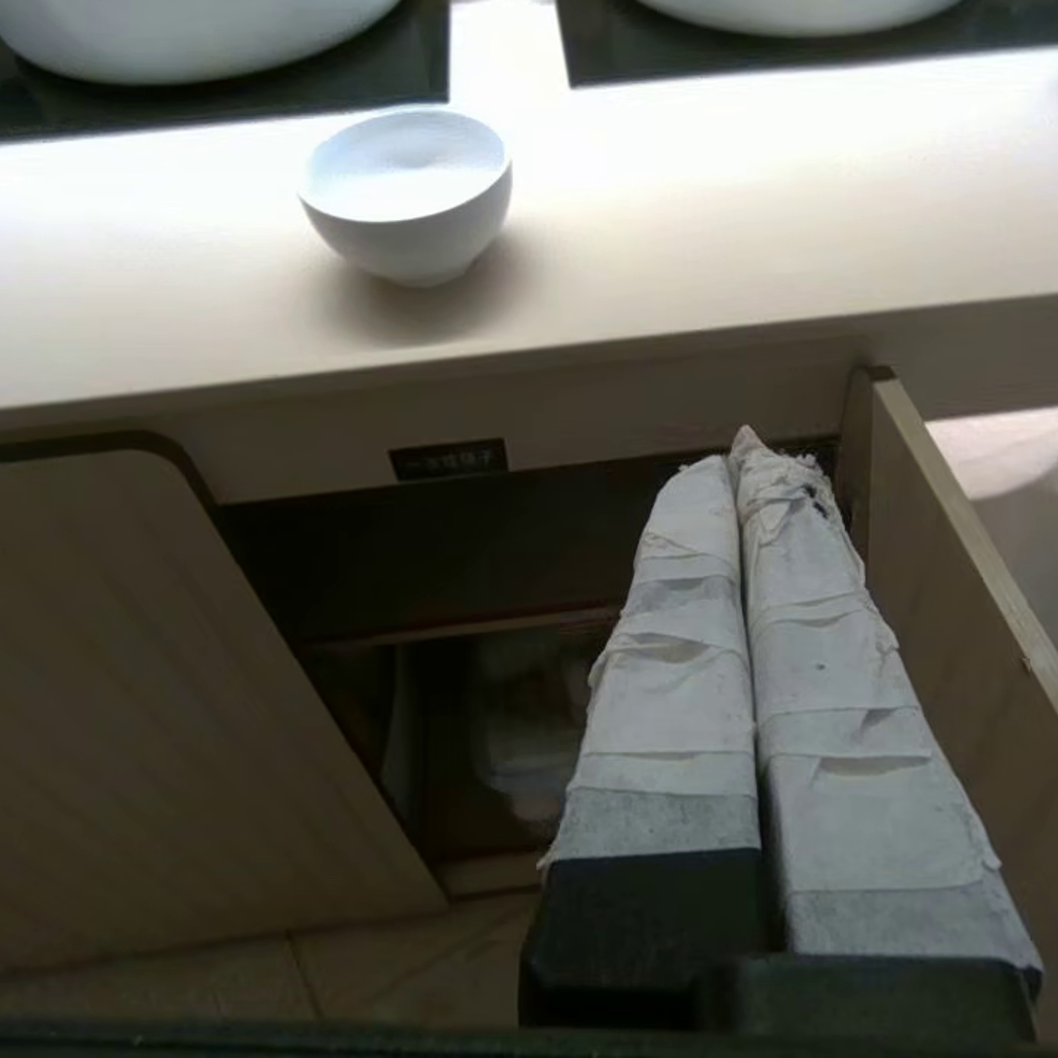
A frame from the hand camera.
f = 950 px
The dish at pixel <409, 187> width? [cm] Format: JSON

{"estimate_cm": 11.1}

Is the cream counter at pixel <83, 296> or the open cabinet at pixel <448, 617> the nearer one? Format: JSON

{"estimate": "cream counter"}

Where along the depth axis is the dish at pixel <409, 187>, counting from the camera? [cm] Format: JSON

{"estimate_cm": 55.1}

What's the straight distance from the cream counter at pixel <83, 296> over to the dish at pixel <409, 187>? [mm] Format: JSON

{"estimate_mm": 195}

